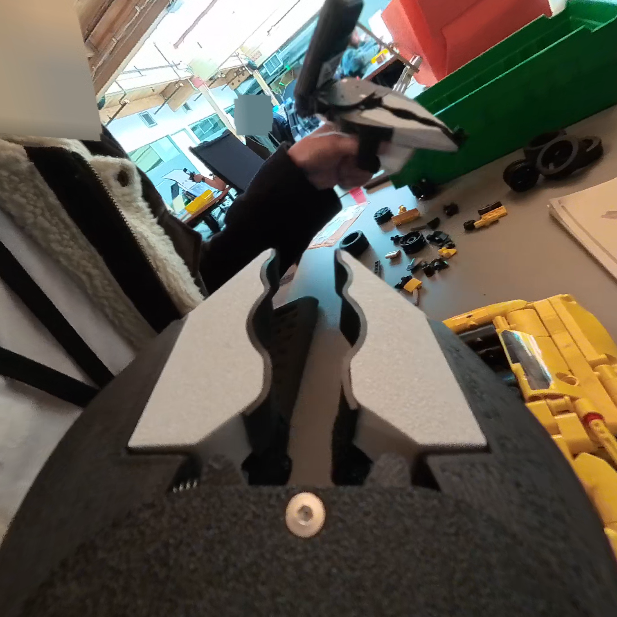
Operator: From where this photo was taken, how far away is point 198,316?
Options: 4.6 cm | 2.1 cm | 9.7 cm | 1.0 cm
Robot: 9.7 cm
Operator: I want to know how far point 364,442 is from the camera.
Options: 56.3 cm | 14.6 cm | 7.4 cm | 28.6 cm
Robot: 7.4 cm
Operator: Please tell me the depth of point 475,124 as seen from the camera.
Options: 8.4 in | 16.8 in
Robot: 16.8 in
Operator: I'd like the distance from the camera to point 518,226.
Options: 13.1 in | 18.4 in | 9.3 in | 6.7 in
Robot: 13.1 in
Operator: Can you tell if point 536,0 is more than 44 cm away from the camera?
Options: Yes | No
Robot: Yes
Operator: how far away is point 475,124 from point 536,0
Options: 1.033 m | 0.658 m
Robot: 0.658 m
